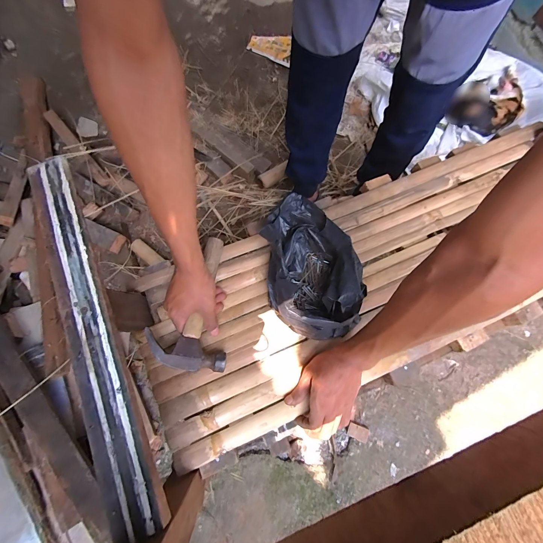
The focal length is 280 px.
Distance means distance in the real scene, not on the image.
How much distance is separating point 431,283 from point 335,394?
0.22 metres

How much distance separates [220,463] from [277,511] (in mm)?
550

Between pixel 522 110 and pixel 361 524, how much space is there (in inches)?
57.57

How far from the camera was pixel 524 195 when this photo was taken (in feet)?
0.61

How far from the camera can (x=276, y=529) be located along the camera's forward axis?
788 mm

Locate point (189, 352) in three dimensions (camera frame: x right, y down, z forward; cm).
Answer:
(-12.2, 12.1, 42.2)

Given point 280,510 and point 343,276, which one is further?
point 280,510

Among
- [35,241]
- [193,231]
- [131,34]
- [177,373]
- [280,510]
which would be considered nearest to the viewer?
[131,34]

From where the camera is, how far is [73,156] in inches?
39.36

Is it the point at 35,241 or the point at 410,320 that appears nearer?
the point at 410,320

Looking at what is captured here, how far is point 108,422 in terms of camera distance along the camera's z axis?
12.37 inches

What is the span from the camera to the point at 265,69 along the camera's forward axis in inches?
49.90

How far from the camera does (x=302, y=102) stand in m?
0.69

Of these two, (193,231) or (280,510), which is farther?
(280,510)

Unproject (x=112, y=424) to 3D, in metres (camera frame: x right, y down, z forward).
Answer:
(-0.176, 0.170, 0.315)

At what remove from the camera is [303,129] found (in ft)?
2.41

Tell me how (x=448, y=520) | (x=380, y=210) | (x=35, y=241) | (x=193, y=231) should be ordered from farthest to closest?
(x=35, y=241) → (x=380, y=210) → (x=193, y=231) → (x=448, y=520)

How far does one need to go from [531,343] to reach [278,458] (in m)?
0.91

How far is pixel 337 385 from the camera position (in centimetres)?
40.8

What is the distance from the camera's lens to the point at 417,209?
1.783 feet

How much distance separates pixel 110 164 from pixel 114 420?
998 millimetres

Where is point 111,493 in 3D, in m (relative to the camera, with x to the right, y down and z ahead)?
(-0.168, 0.234, 0.300)

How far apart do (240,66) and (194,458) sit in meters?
1.44
